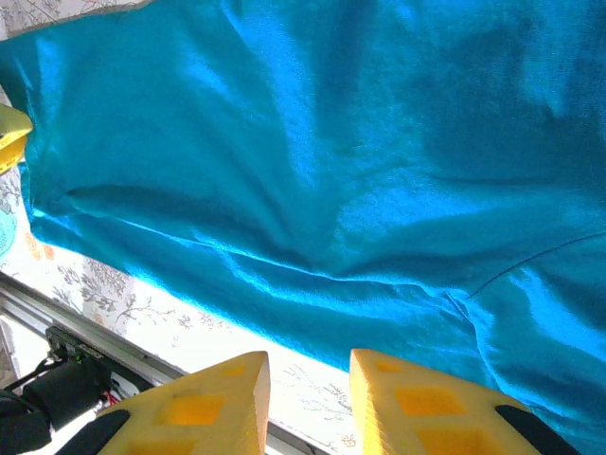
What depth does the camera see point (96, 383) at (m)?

0.412 m

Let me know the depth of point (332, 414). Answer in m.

0.247 m

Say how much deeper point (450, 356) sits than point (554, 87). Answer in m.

0.052 m

